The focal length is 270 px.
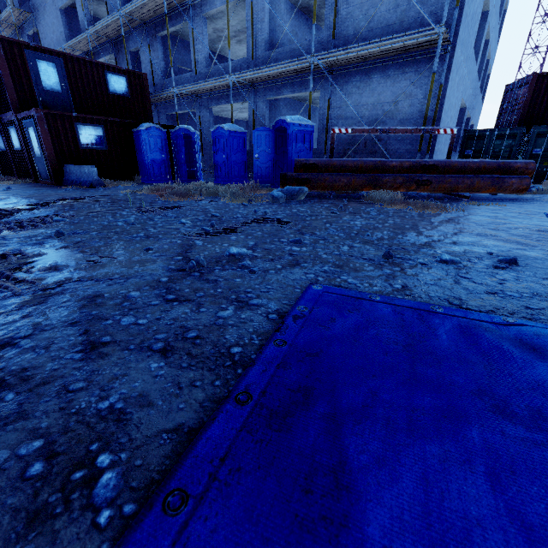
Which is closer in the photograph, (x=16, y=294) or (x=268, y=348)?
(x=268, y=348)

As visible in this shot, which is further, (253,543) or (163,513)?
(163,513)

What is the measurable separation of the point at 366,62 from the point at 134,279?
11.8m

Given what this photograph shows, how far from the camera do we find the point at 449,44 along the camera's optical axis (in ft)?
27.9

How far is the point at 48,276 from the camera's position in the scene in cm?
239

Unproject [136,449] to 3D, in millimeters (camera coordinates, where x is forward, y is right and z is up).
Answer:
(926, -465, -592)

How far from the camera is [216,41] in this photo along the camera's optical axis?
17906mm

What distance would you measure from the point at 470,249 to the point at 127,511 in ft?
12.2

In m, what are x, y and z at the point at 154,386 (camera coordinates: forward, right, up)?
(1.18, -0.52, -0.49)

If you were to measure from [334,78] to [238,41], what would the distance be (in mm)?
11123

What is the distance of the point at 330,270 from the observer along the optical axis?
2.49 meters

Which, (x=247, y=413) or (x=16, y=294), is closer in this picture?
(x=247, y=413)

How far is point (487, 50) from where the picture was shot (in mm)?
16344

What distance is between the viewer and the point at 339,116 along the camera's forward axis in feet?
37.0

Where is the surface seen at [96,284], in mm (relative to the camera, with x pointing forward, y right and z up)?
(2178, -1412, -85)

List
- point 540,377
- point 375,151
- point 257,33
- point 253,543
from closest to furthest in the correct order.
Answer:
1. point 253,543
2. point 540,377
3. point 375,151
4. point 257,33

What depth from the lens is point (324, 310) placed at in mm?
1761

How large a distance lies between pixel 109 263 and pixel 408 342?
105 inches

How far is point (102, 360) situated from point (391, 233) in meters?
3.77

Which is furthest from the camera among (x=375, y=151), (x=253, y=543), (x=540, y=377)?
(x=375, y=151)

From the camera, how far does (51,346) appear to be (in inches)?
56.7

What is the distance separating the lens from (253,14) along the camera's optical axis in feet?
39.3

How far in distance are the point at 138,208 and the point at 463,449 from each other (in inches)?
247
